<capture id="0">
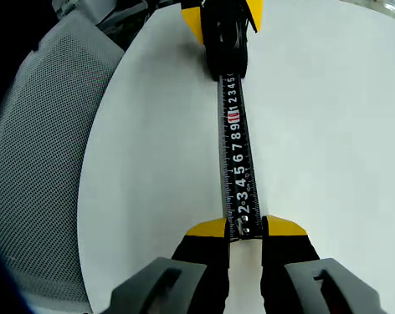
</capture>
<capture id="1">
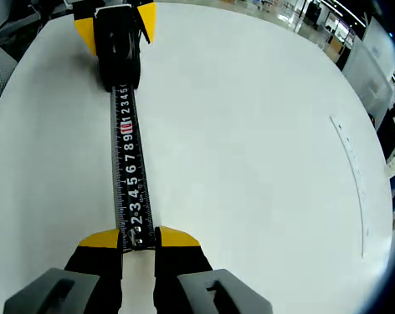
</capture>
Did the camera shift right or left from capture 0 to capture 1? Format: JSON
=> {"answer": "right"}
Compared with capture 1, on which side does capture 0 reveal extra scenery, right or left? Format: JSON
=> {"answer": "left"}
